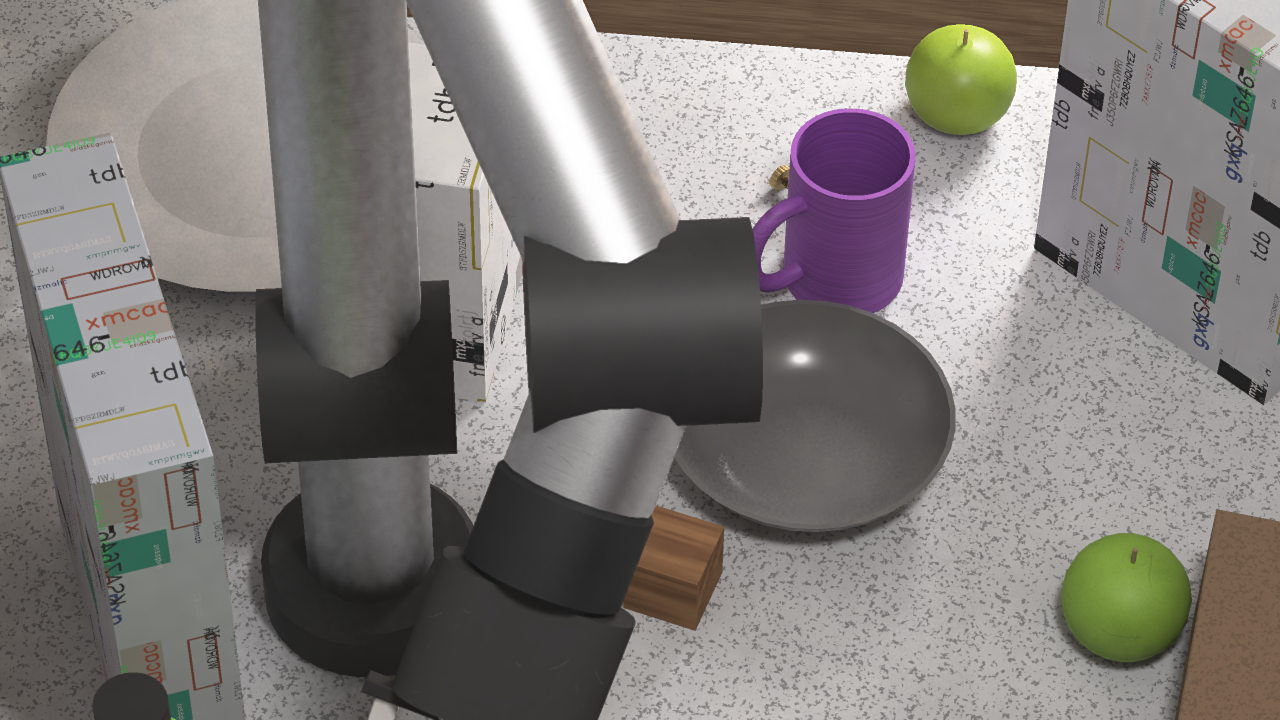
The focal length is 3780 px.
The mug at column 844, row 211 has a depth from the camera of 1.98 m.
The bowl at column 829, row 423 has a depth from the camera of 1.99 m.
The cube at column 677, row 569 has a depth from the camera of 1.88 m.
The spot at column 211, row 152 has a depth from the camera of 2.11 m.
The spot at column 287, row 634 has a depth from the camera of 1.89 m.
